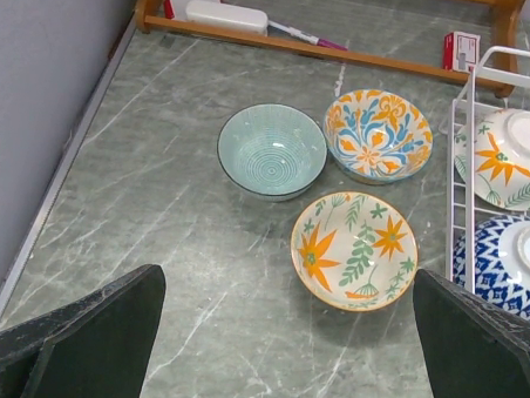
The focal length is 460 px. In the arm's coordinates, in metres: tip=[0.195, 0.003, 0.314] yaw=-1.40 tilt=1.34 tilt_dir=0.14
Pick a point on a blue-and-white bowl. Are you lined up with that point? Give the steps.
Blue-and-white bowl: at (524, 262)
Spot straight below the gripper: (258, 389)
Offset right in the picture ≈ 0.219 m
Offset up in the picture ≈ 0.093 m
Picture right, in the arm's axes = (cos(yaw), sin(yaw)) = (cos(-1.40), sin(-1.40)) = (0.170, -0.985)
Picture up, in the arm's axes = (-sin(yaw), cos(yaw)) = (0.985, 0.170)
Move = offset right · picture right + offset up · picture up = 0.219 · (0.170, -0.985) + 0.093 · (0.985, 0.170) = (0.129, -0.200) m
Target = tip + move = (0.195, 0.003) + (0.129, -0.200) = (0.324, -0.197) m
Distance to move = √(0.129² + (-0.200)²) = 0.238 m
Lined up (within 0.02 m)? 0.238 ≥ 0.02, so no
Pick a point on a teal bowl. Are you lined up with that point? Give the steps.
Teal bowl: at (272, 144)
Spot straight below the gripper: (258, 389)
Offset right in the picture ≈ 0.005 m
Offset up in the picture ≈ 0.246 m
Picture right, in the arm's axes = (cos(yaw), sin(yaw)) = (cos(-1.40), sin(-1.40)) = (0.170, -0.985)
Picture up, in the arm's axes = (-sin(yaw), cos(yaw)) = (0.985, 0.170)
Move = offset right · picture right + offset up · picture up = 0.005 · (0.170, -0.985) + 0.246 · (0.985, 0.170) = (0.243, 0.037) m
Target = tip + move = (0.195, 0.003) + (0.243, 0.037) = (0.438, 0.040) m
Distance to move = √(0.243² + 0.037²) = 0.246 m
Lined up (within 0.02 m)? 0.246 ≥ 0.02, so no
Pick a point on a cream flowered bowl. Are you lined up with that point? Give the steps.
Cream flowered bowl: at (353, 243)
Spot straight below the gripper: (258, 389)
Offset right in the picture ≈ 0.093 m
Offset up in the picture ≈ 0.143 m
Picture right, in the arm's axes = (cos(yaw), sin(yaw)) = (cos(-1.40), sin(-1.40)) = (0.170, -0.985)
Picture up, in the arm's axes = (-sin(yaw), cos(yaw)) = (0.985, 0.170)
Move = offset right · picture right + offset up · picture up = 0.093 · (0.170, -0.985) + 0.143 · (0.985, 0.170) = (0.157, -0.067) m
Target = tip + move = (0.195, 0.003) + (0.157, -0.067) = (0.352, -0.064) m
Distance to move = √(0.157² + (-0.067)²) = 0.171 m
Lined up (within 0.02 m)? 0.171 ≥ 0.02, so no
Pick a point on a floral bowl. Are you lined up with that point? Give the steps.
Floral bowl: at (517, 143)
Spot straight below the gripper: (258, 389)
Offset right in the picture ≈ 0.243 m
Offset up in the picture ≈ 0.219 m
Picture right, in the arm's axes = (cos(yaw), sin(yaw)) = (cos(-1.40), sin(-1.40)) = (0.170, -0.985)
Picture up, in the arm's axes = (-sin(yaw), cos(yaw)) = (0.985, 0.170)
Move = offset right · picture right + offset up · picture up = 0.243 · (0.170, -0.985) + 0.219 · (0.985, 0.170) = (0.257, -0.202) m
Target = tip + move = (0.195, 0.003) + (0.257, -0.202) = (0.452, -0.199) m
Distance to move = √(0.257² + (-0.202)²) = 0.327 m
Lined up (within 0.02 m)? 0.327 ≥ 0.02, so no
